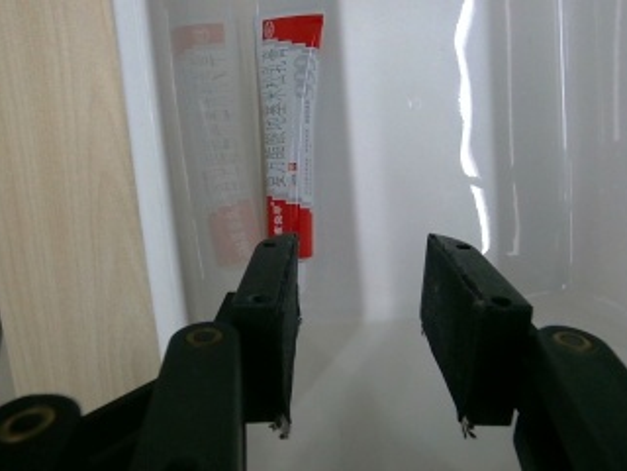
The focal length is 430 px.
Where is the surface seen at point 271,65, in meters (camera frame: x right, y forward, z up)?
(-0.020, 0.204, 0.081)

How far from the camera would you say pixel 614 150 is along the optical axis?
21.8 centimetres

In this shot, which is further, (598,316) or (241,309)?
(598,316)

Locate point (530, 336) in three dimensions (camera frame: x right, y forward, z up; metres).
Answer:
(0.037, 0.071, -0.017)

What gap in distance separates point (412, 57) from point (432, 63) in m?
0.010

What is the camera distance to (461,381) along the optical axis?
79mm

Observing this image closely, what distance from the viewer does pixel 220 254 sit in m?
0.226

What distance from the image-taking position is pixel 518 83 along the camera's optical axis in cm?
21.4

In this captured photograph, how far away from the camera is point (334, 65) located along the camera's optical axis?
0.212 m

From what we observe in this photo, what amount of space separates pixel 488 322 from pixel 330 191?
15.4 centimetres

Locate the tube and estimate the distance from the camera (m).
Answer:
(290, 138), 0.201 m

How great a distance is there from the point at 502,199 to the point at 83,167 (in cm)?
21.9

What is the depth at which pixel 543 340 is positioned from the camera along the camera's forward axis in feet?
0.222

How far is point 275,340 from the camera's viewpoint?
0.074 metres

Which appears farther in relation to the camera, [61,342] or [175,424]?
[61,342]

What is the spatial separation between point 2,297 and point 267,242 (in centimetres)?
20.2

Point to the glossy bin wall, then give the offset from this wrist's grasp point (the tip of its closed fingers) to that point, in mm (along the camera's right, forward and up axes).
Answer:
(539,148), offset (107, 106, 54)

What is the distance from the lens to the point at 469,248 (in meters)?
0.093

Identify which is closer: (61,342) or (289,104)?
(289,104)
